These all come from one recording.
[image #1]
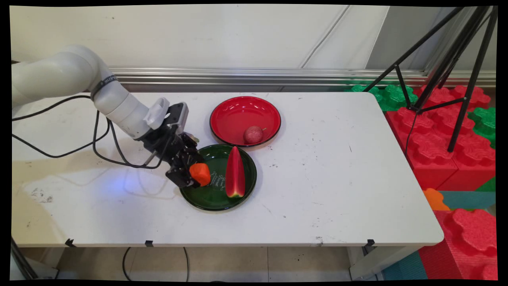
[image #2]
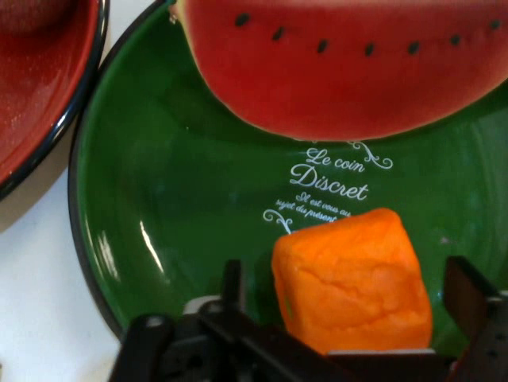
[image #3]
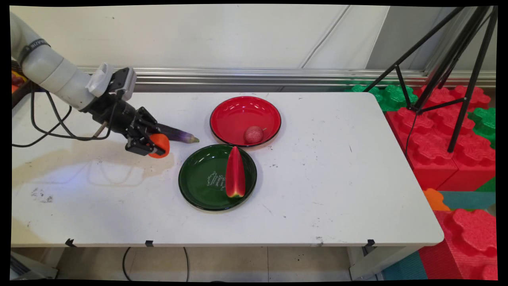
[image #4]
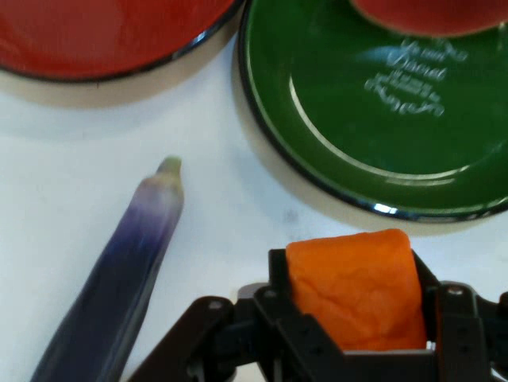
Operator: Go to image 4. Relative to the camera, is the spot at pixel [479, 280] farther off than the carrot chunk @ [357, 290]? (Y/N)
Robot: Y.
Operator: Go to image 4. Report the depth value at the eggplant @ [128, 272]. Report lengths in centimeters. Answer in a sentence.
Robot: The camera is 27 cm from the eggplant @ [128, 272].
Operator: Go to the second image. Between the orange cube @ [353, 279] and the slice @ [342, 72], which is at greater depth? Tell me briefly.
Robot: the slice
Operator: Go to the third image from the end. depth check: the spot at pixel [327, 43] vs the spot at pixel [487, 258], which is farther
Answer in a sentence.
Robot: I think the spot at pixel [487, 258].
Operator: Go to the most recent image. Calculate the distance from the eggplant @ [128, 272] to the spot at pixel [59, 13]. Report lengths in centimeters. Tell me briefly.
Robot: approx 20 cm
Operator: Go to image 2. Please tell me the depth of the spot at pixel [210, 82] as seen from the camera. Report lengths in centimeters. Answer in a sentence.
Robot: I'd estimate 20 cm.
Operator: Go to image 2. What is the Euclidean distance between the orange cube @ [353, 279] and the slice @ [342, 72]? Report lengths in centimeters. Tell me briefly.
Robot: About 8 cm, straight-line.
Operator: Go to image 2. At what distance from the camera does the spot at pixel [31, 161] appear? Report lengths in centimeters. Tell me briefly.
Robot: 20 cm, roughly.
